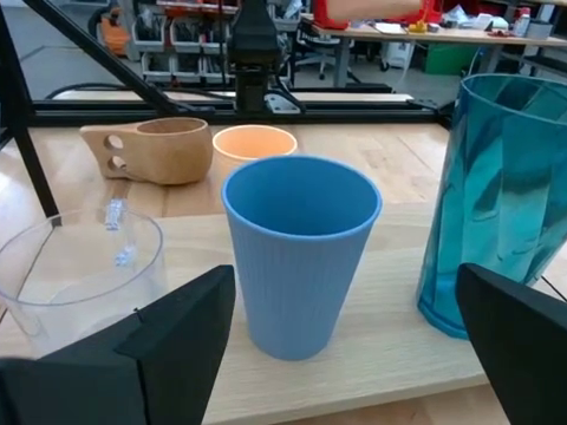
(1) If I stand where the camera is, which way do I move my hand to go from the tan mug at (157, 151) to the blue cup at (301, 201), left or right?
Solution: Right
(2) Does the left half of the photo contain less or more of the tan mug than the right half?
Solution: More
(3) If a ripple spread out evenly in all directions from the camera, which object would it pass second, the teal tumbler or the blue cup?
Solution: The blue cup
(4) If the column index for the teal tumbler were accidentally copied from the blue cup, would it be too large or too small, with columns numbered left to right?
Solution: Too small
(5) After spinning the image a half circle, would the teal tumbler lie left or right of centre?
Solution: Left
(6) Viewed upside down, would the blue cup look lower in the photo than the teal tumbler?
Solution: No
